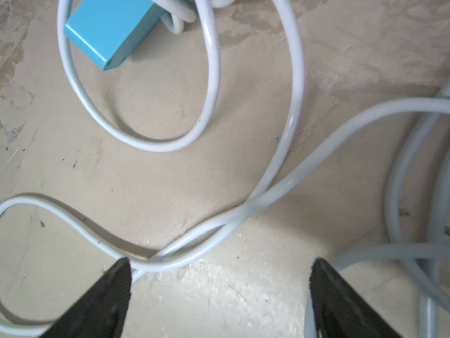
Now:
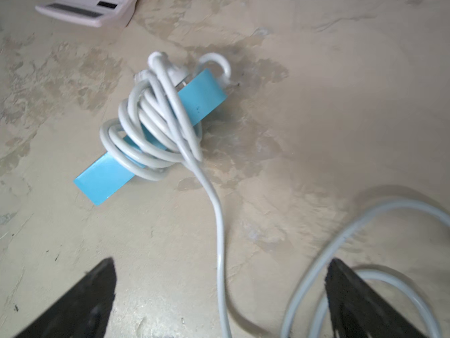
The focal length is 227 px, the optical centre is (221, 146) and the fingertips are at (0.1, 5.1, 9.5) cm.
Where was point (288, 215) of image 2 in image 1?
[380, 45]
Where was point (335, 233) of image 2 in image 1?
out of view
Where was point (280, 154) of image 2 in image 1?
out of view
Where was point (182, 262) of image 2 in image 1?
[227, 140]
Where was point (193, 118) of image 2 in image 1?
out of view
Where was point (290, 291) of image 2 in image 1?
[393, 147]
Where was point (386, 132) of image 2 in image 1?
out of view
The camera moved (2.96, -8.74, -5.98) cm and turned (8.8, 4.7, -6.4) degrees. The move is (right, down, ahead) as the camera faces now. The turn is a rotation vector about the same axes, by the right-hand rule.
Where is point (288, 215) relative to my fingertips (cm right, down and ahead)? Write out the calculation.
Same point in image 1: (380, 45)
Lens distortion: small, but non-square pixels can throw off triangulation
Depth ≈ 21.9 cm
Right of the camera ≈ 6.4 cm
Down from the camera ≈ 6.2 cm
Offset = (right, down, depth) - fingertips = (6.4, 6.2, 21.9) - (0.1, 5.1, 9.5) = (6.3, 1.1, 12.4) cm
Would the fingertips close on that exact spot? no
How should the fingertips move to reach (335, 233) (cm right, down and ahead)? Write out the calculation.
Same point in image 1: out of view, so can't triangulate
Depth ≈ 20.7 cm
Right of the camera ≈ 10.4 cm
Down from the camera ≈ 7.4 cm
Offset = (right, down, depth) - fingertips = (10.4, 7.4, 20.7) - (0.1, 5.1, 9.5) = (10.3, 2.3, 11.2) cm
Would the fingertips close on that exact spot? no
